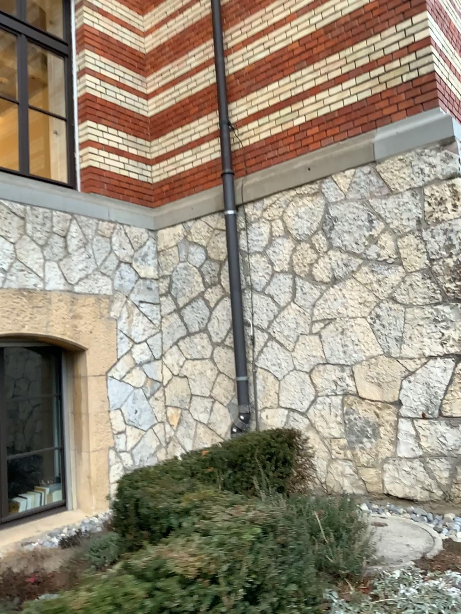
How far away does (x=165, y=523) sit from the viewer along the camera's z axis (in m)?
1.97

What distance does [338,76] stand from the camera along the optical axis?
446 centimetres

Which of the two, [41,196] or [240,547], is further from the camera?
[41,196]

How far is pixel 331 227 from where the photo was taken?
14.2 ft

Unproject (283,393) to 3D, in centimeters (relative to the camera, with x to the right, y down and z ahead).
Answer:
(48, 83, 457)

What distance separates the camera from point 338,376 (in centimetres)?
423

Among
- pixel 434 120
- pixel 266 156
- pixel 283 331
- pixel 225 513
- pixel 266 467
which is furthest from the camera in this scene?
pixel 266 156

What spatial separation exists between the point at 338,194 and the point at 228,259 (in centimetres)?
121

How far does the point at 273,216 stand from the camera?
472 cm

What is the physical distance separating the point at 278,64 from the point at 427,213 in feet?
7.06

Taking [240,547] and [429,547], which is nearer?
[240,547]

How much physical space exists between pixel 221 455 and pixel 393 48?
3465 mm

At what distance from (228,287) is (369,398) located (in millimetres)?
1659

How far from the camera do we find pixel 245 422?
4.89 m

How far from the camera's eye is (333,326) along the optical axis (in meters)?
4.29

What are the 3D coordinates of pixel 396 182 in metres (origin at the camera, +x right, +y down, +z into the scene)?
(1.30, -0.92, 3.99)

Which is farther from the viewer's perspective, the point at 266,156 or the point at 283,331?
the point at 266,156

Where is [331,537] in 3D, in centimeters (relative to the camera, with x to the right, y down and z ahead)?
(54, 126, 272)

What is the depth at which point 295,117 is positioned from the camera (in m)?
4.74

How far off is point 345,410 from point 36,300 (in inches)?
111

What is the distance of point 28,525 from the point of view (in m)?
4.38

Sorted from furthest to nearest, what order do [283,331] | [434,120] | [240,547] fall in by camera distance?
[283,331] → [434,120] → [240,547]

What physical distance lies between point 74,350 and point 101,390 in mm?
466
